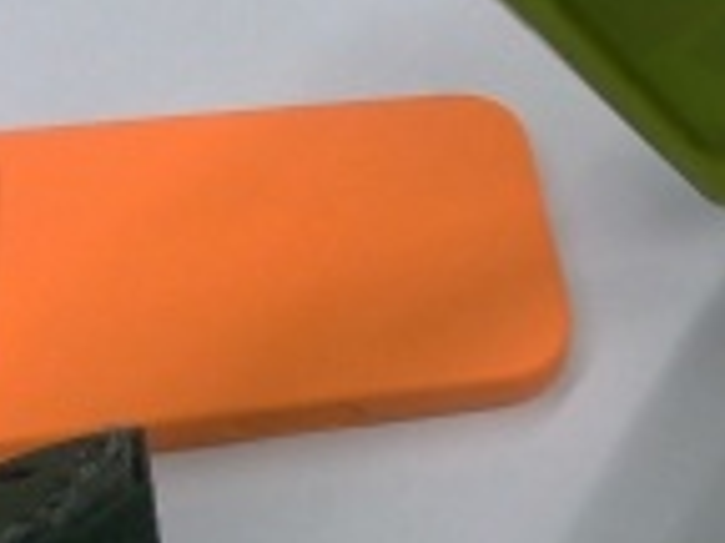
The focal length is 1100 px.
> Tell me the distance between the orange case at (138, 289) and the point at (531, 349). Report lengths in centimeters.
The distance is about 7.5 cm.
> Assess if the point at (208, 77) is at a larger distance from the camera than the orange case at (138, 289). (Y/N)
Y.
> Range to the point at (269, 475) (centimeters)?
Around 20.5 cm.
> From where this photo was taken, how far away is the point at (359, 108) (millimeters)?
The camera is 246 mm from the point at (359, 108).
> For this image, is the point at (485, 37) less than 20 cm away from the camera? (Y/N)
N.
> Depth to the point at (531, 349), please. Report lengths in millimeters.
Roughly 205 mm.
